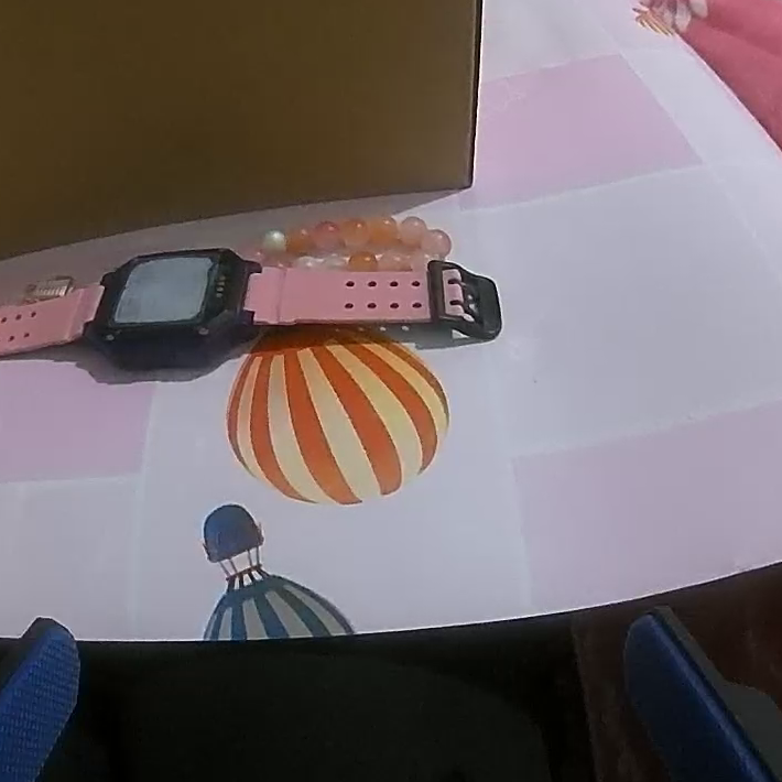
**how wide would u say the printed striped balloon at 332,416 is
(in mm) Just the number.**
61

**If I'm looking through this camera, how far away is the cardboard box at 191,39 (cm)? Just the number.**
17.4

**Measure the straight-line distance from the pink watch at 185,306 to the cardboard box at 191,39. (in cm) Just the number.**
8.3

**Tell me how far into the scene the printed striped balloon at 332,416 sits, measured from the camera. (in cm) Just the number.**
18.5

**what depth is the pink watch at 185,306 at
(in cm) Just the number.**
19.3

